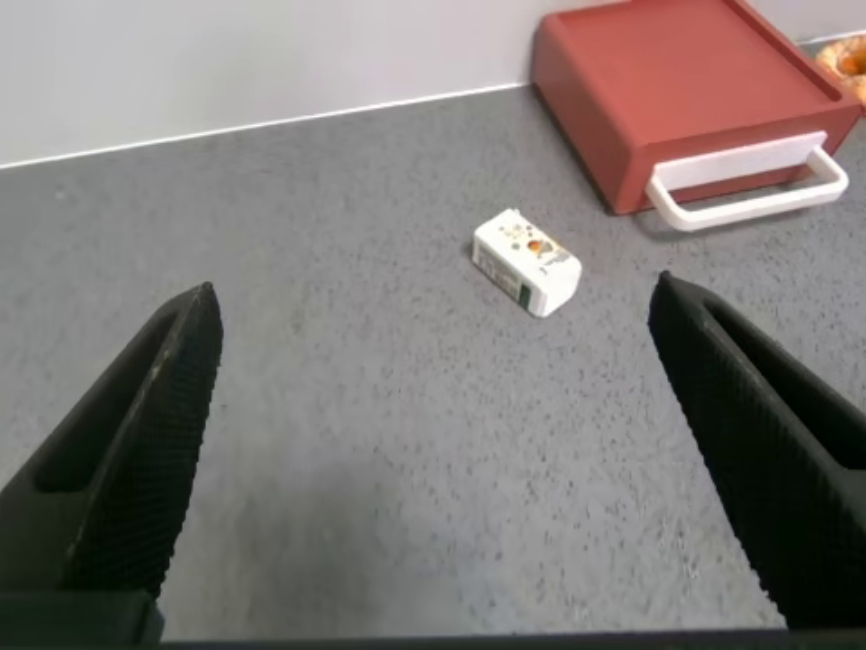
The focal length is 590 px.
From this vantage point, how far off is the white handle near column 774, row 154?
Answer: About 47.8 centimetres.
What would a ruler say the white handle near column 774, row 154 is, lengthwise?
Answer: About 15.5 centimetres.
